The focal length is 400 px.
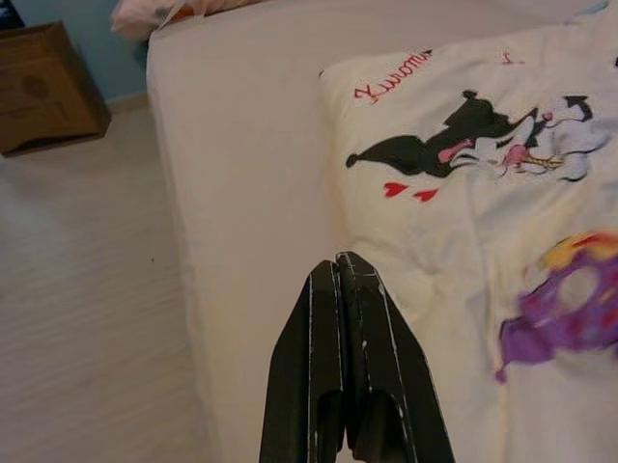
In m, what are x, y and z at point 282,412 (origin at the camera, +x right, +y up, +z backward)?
(-0.006, -0.030, -0.064)

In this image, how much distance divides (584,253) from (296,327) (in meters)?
0.30

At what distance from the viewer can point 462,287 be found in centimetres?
32.8

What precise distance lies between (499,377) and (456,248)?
0.12 metres

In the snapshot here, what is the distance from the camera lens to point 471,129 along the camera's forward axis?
0.45 metres

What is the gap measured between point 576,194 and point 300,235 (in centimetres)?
28.5

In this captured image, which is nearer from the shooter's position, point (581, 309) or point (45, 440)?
point (581, 309)

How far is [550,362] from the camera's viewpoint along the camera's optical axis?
0.854ft

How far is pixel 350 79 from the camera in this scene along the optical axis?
566 mm

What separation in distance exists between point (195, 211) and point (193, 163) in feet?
0.34

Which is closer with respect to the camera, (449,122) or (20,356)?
(449,122)

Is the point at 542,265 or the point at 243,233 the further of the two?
the point at 243,233

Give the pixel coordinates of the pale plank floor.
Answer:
(87, 290)

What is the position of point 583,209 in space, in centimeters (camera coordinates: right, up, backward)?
(22.5, 1.9, -33.0)

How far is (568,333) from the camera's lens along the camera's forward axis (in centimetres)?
26.7

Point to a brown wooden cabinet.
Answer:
(48, 87)

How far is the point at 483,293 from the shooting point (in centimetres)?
31.5

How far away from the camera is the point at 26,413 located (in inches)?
32.31

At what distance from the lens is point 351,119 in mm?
510
